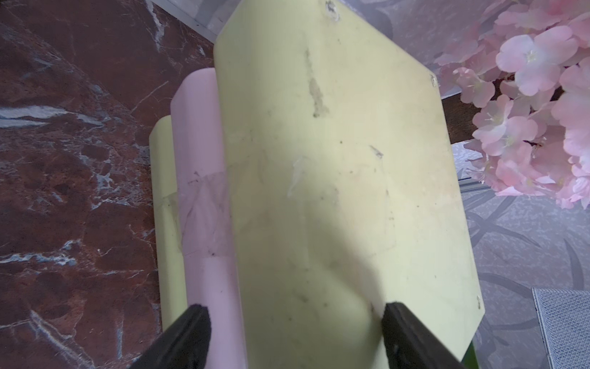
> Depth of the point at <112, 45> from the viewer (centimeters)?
The point at <112, 45> sits about 25.6 cm away.
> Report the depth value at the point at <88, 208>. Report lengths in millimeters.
It's roughly 219 mm from the lens.
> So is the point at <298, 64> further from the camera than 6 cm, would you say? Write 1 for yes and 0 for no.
1
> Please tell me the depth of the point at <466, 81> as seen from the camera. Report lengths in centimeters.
Maybe 21.7 cm.
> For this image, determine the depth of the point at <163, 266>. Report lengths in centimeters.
Close to 20.5 cm.
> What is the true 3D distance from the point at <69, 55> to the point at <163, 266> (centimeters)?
Estimated: 21.2 cm.
